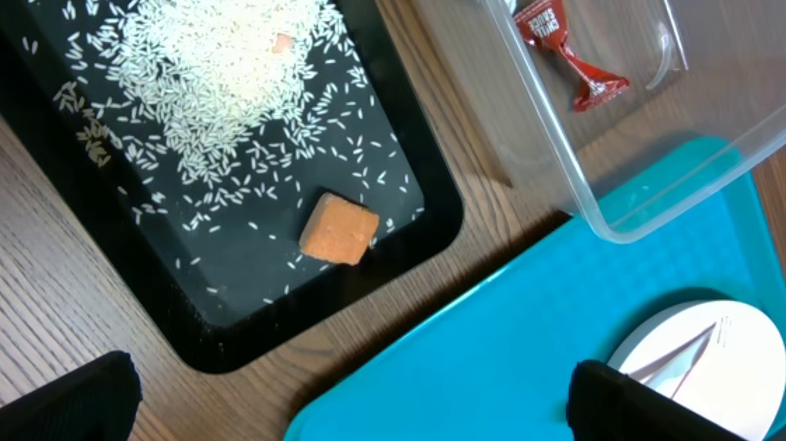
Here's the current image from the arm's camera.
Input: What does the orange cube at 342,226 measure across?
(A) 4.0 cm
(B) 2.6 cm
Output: A
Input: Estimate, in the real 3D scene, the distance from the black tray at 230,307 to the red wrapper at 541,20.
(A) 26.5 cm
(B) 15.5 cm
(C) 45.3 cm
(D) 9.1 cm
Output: A
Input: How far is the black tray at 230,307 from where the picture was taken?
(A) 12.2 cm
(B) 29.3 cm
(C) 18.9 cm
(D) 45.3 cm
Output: B
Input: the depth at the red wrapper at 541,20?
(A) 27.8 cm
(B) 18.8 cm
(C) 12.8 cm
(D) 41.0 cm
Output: A
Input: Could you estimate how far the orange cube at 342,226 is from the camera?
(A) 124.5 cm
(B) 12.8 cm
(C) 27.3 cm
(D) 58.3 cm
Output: C
